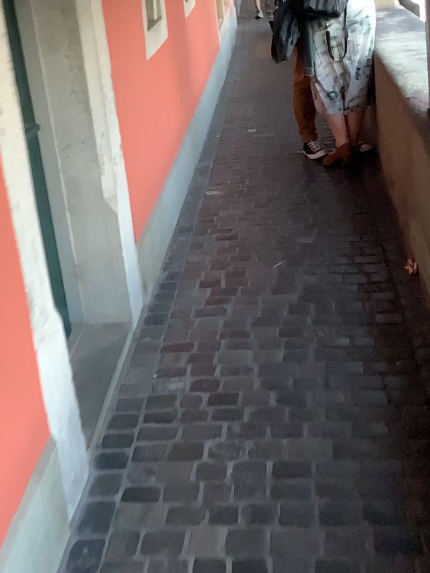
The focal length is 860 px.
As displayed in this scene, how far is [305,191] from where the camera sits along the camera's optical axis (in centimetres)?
447

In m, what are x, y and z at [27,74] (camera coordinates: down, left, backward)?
(-0.68, 0.60, -2.70)

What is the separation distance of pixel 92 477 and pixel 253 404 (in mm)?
539

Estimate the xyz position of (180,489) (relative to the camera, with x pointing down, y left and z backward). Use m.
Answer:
(0.51, 0.09, -2.27)

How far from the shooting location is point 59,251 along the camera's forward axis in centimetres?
303

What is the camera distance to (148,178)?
3.79 m

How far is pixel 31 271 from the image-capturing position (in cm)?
203

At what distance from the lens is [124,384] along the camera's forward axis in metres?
2.78

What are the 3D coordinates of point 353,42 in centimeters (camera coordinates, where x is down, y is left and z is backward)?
(-135, -77, -469)

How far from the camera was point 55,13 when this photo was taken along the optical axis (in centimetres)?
276

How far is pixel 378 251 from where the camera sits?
366 centimetres

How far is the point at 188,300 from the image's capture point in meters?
3.37

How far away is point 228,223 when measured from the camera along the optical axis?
414 centimetres
